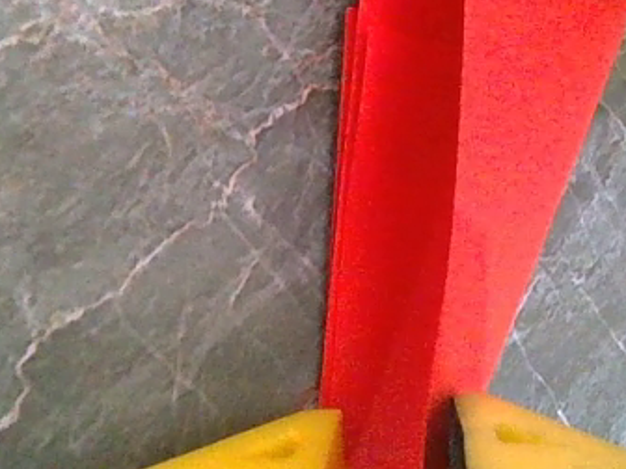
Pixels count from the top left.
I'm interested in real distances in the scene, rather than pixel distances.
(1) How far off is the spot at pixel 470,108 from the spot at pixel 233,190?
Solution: About 35 millimeters.
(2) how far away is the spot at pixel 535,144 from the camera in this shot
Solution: Its depth is about 104 millimeters.
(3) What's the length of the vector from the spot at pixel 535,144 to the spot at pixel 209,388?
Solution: Roughly 56 millimeters in a straight line.
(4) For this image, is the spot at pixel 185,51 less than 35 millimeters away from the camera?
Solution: No
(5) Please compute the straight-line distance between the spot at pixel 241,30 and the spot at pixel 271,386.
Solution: They're about 44 millimeters apart.
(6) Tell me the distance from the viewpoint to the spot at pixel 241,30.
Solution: Around 88 millimeters.
